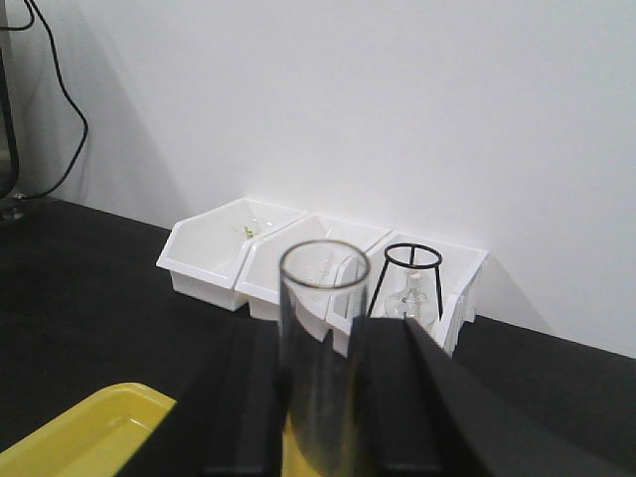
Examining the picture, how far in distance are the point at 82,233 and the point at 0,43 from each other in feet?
1.384

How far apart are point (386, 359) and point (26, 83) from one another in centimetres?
137.1

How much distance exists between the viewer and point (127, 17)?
1.000 meters

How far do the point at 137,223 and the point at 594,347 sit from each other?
3.098ft

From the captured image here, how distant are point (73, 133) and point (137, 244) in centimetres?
37.1

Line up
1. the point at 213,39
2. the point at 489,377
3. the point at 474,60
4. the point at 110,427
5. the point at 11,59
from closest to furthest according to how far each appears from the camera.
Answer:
the point at 110,427 → the point at 489,377 → the point at 474,60 → the point at 213,39 → the point at 11,59

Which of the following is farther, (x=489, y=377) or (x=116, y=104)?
(x=116, y=104)

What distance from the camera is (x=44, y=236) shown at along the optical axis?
1.050 meters

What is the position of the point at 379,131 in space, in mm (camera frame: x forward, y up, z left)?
(803, 150, -102)

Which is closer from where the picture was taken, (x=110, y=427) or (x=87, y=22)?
(x=110, y=427)

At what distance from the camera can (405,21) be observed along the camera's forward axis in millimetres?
736

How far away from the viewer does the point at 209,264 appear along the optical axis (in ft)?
2.949

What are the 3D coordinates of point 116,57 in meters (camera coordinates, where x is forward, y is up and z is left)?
(1.044, 0.352, 0.422)

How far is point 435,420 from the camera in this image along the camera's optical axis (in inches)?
3.24

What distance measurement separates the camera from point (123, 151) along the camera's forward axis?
43.88 inches

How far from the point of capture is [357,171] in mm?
843

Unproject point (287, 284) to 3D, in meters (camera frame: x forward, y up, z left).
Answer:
(0.108, -0.014, 0.006)

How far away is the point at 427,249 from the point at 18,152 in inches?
36.63

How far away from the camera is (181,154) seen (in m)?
1.032

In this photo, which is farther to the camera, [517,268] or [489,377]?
[517,268]

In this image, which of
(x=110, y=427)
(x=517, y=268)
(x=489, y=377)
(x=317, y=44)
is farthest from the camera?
(x=317, y=44)

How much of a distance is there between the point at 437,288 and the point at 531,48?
1.147 ft

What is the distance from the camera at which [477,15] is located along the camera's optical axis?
68.7cm
